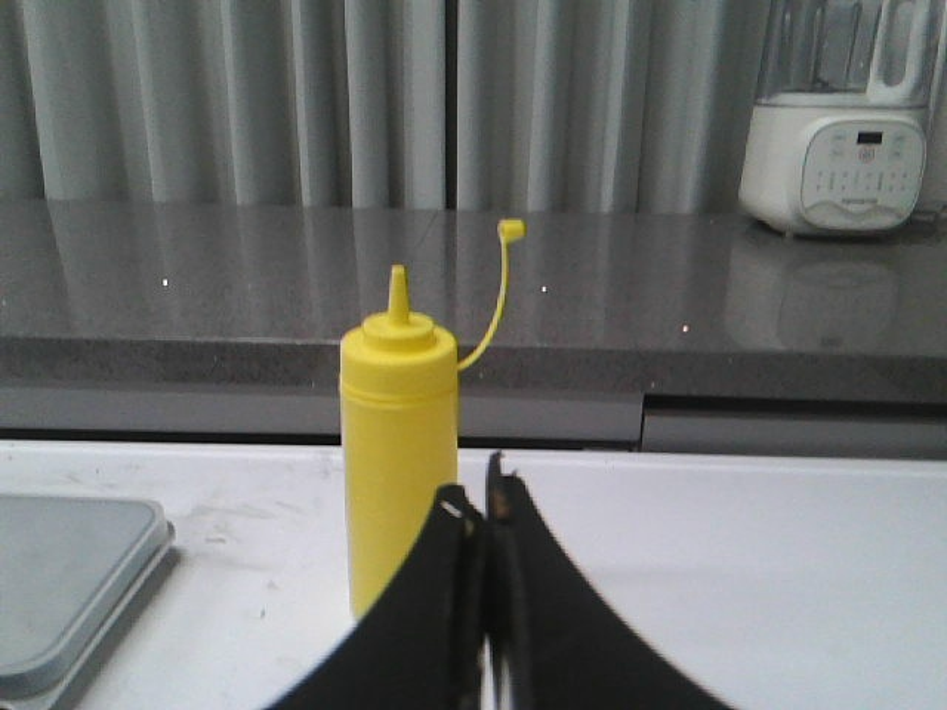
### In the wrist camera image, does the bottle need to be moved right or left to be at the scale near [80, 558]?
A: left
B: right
A

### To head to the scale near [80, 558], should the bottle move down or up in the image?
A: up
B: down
B

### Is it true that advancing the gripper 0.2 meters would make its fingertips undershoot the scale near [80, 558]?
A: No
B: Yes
B

